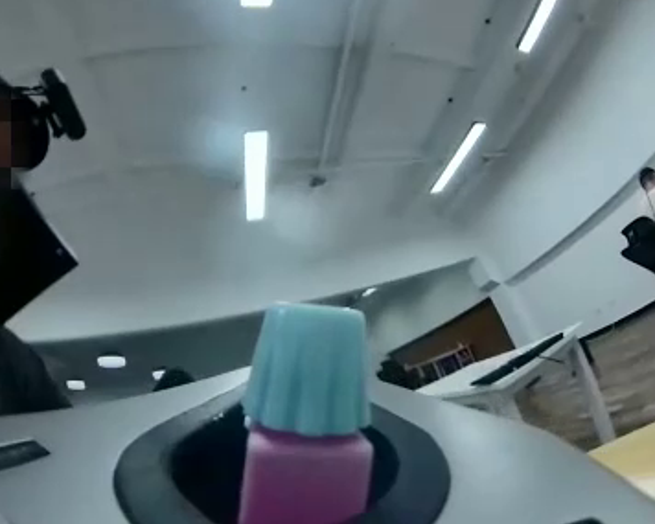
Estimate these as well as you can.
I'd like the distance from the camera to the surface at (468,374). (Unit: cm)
145.2 centimeters.

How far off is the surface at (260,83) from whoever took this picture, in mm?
2896 millimeters.

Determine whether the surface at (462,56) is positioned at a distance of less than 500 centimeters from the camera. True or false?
True.

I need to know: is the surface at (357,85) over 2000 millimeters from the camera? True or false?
True.

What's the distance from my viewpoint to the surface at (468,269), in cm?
639.9 centimeters.

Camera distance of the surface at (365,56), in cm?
285.0 centimeters.

